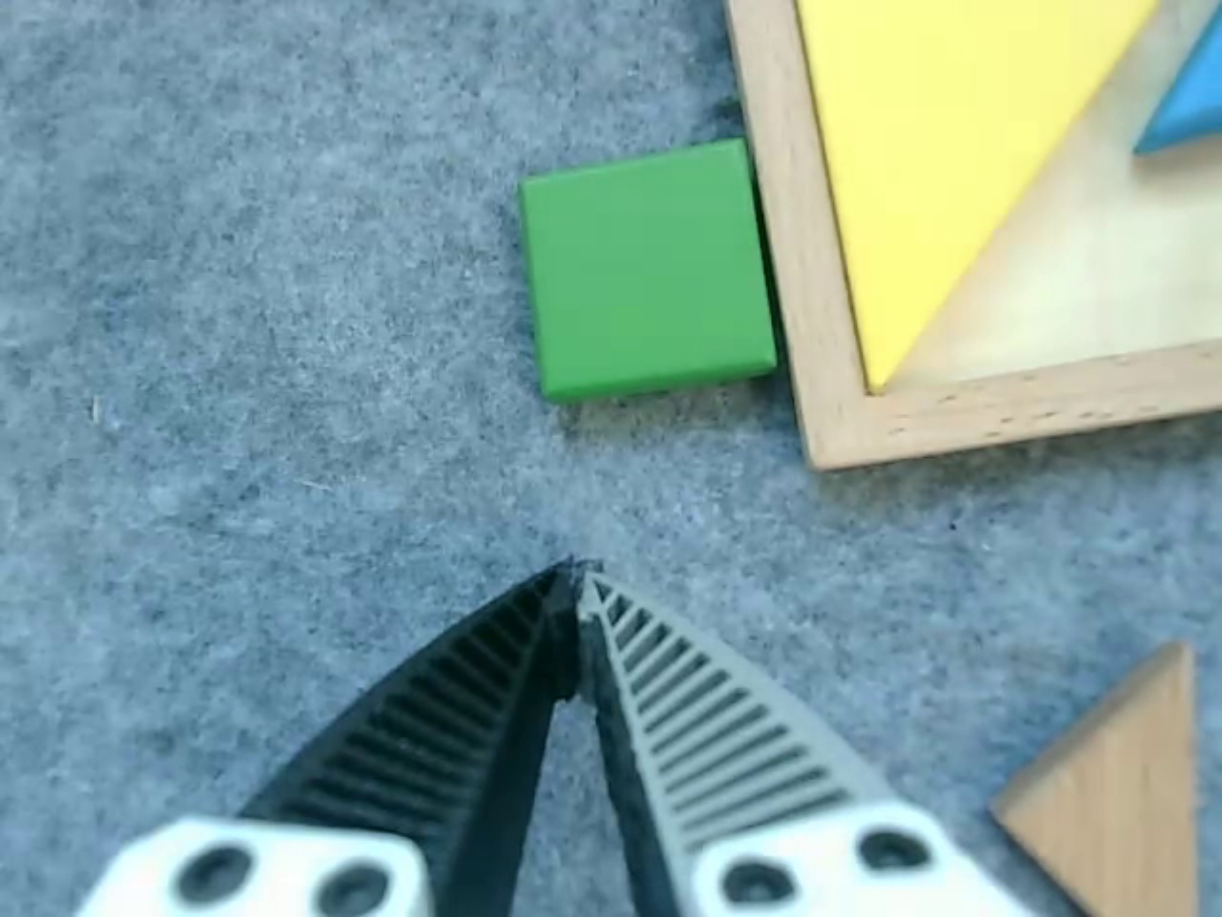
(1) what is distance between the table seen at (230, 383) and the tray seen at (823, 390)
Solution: roughly 9.4 cm
